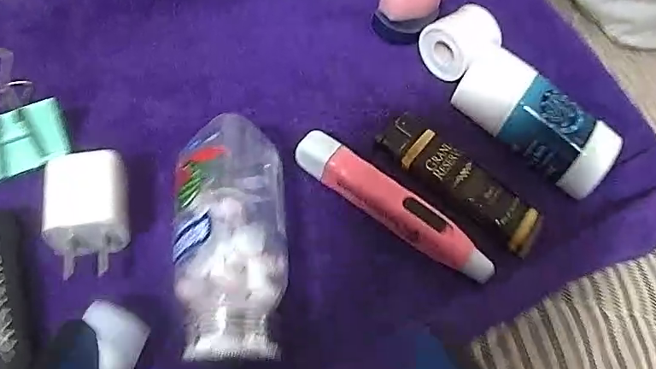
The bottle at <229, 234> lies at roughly 166 millimetres from the camera.
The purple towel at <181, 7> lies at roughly 249 millimetres from the camera.
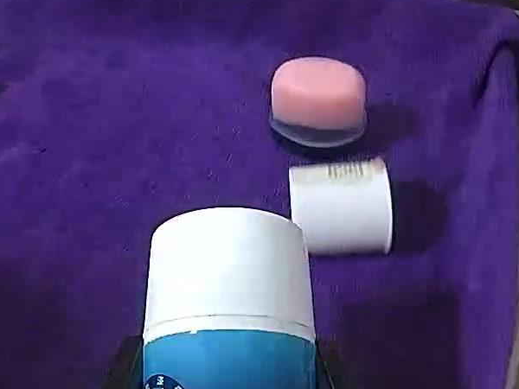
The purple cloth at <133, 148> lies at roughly 218 millimetres from the camera.
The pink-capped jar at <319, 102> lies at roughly 178 millimetres from the camera.
